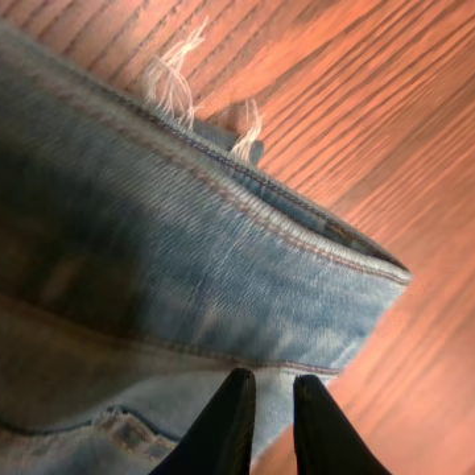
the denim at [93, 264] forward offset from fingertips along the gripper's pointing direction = 7 cm
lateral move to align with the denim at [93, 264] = left by 7 cm
